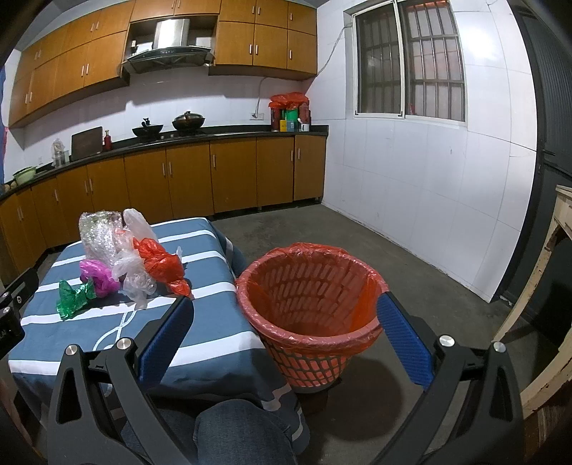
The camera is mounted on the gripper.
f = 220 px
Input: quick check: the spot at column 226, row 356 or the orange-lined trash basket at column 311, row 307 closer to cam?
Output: spot at column 226, row 356
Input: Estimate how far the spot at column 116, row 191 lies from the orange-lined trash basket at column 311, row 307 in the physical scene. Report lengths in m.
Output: 1.80
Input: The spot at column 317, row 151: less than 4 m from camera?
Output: Yes
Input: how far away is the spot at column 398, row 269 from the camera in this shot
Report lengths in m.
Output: 1.28
